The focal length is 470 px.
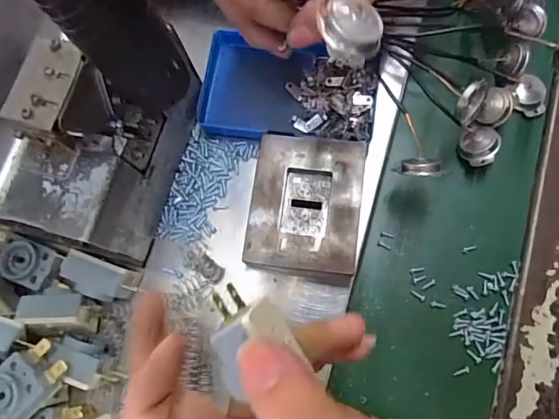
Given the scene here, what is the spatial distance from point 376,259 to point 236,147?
0.119 meters

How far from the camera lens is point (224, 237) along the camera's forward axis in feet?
0.976

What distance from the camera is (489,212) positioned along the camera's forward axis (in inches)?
12.23

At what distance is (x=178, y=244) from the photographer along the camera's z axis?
29.9 cm

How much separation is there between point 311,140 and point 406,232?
9.2 centimetres

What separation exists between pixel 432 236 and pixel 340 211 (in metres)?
0.080

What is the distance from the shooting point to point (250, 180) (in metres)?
0.308

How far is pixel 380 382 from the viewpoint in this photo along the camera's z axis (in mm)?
290

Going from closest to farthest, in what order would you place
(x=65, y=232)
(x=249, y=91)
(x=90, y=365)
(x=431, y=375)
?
(x=65, y=232) < (x=90, y=365) < (x=431, y=375) < (x=249, y=91)

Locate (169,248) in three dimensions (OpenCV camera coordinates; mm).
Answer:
(-70, 25, 300)

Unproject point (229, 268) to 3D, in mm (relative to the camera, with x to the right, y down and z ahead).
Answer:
(-31, 36, 292)

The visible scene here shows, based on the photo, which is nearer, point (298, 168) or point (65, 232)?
point (65, 232)

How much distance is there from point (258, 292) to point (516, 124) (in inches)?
8.47

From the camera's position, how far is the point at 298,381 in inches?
5.80

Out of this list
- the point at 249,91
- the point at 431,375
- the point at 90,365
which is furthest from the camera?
the point at 249,91

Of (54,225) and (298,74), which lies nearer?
(54,225)

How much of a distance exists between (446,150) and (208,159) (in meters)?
0.165

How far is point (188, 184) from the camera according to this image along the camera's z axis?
307 mm

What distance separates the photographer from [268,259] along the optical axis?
267 mm

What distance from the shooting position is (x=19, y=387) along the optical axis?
0.244m

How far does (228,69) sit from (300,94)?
0.173 feet

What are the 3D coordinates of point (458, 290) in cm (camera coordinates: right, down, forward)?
(11.6, 5.2, 29.8)

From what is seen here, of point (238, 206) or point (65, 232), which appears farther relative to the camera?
point (238, 206)
